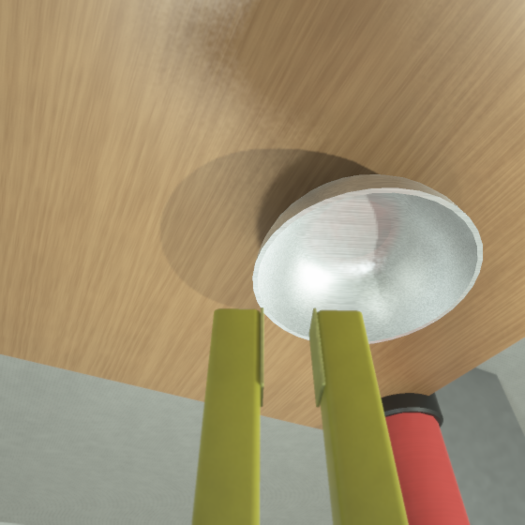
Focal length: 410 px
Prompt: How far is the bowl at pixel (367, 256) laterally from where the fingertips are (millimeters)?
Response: right by 72 mm

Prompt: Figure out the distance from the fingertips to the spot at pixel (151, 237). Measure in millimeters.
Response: approx. 200 mm

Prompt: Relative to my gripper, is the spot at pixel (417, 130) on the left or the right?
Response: right

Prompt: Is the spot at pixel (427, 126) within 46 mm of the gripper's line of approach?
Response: no

